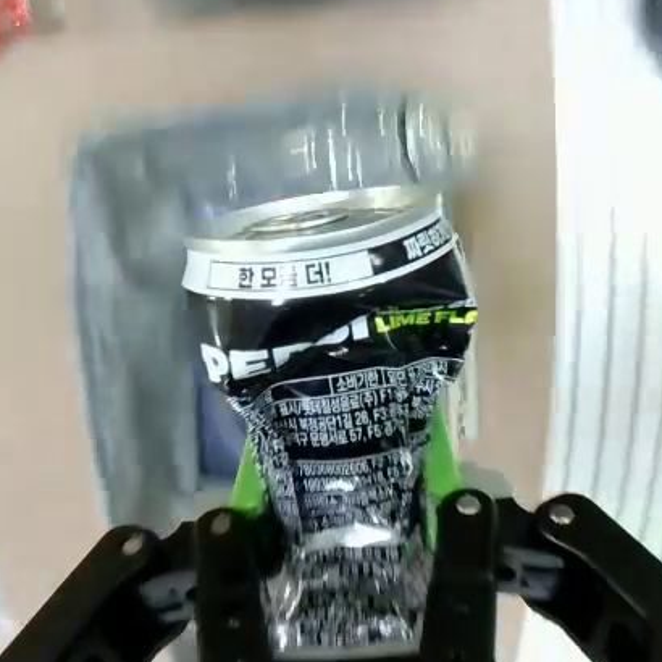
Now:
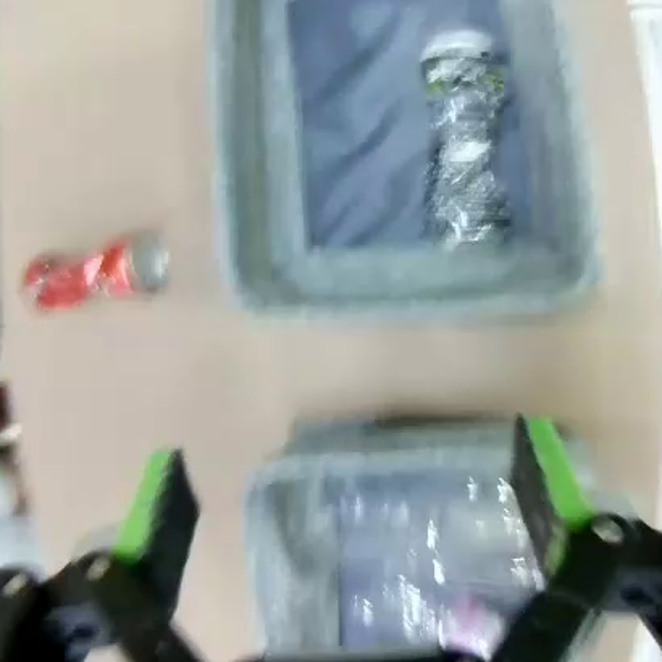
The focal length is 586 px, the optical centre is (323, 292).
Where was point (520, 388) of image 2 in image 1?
[385, 89]
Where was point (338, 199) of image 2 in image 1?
out of view
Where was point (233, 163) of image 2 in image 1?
out of view
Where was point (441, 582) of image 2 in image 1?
hidden
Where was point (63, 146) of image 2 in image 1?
out of view
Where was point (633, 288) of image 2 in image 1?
out of view
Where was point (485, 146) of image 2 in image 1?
out of view
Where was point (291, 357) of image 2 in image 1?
[162, 73]
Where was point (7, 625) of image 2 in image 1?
on the gripper
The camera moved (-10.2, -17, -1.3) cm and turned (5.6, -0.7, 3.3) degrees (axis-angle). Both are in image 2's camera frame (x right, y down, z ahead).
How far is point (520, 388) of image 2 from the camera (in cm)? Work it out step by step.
Same point in image 1: (385, 89)
Lens distortion: too large to triangulate
Estimated depth ≈ 40.1 cm
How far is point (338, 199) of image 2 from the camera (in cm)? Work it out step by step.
Same point in image 1: out of view, so can't triangulate
Estimated depth ≈ 41.8 cm
